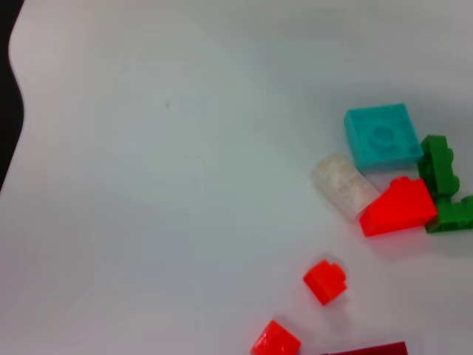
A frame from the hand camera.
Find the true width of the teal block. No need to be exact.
34 millimeters
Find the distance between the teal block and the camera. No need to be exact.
231 millimeters
